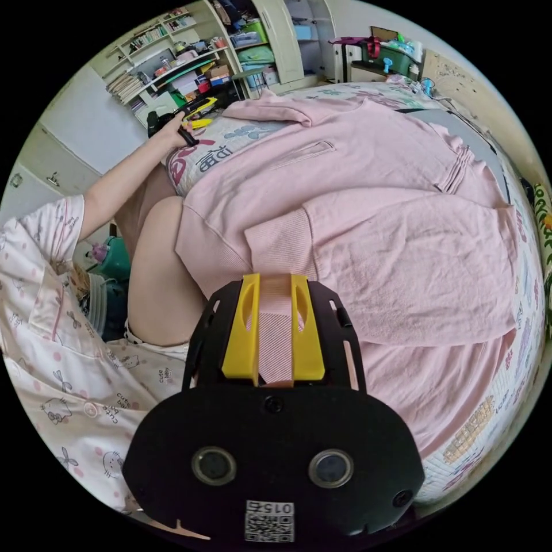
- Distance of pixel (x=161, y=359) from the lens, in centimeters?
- 36.8 centimeters
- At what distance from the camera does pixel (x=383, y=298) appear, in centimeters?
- 25.9 centimeters
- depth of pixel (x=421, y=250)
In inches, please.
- 10.0 inches
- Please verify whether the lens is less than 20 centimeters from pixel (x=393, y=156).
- No
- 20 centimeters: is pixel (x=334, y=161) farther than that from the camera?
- Yes
